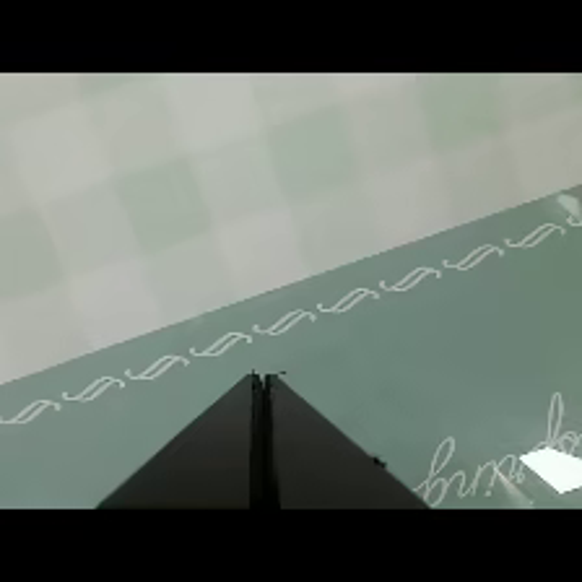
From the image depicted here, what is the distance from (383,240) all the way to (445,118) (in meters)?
0.069

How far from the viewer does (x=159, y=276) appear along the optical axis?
31.5 cm

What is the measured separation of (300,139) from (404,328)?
0.369 ft

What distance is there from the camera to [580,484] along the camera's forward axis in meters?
0.354

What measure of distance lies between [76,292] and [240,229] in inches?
3.45

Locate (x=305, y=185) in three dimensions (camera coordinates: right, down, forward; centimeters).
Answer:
(1.7, -5.8, 31.4)

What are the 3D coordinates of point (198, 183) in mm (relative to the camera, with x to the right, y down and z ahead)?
(-36, -58, 309)

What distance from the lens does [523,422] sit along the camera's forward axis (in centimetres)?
34.4

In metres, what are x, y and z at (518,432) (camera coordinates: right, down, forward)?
(0.137, 0.073, 0.345)

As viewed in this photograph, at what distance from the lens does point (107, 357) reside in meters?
0.319

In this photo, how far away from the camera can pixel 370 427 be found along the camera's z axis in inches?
13.32

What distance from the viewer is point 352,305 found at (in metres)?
0.327

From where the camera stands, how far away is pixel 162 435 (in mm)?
329

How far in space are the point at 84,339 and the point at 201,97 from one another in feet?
0.438

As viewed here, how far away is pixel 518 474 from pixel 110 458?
0.735 feet

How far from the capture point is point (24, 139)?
0.976 feet

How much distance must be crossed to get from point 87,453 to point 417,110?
0.245m

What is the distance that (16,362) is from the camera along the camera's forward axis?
31.5 centimetres
